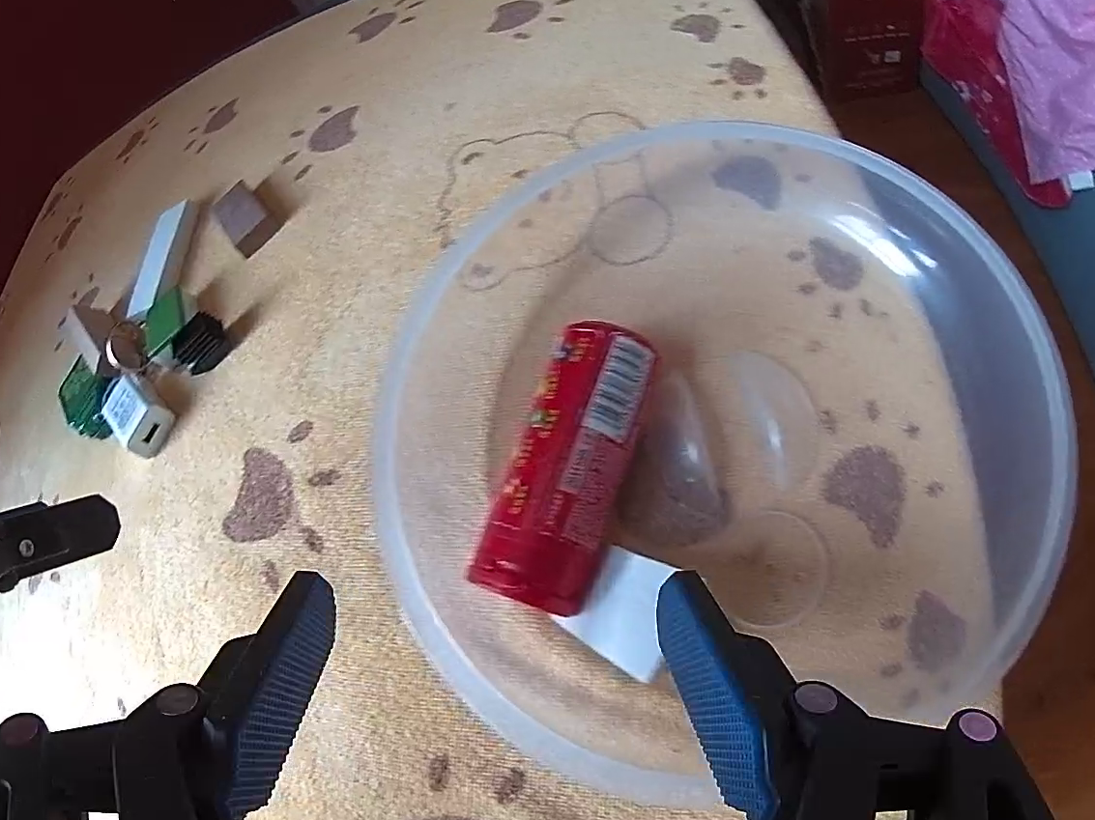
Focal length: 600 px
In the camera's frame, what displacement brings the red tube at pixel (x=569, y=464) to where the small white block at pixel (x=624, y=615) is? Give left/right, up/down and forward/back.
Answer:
1.4cm right; 4.0cm down; 1.8cm back.
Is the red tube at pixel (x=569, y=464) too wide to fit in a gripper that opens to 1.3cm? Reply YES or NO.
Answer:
YES.
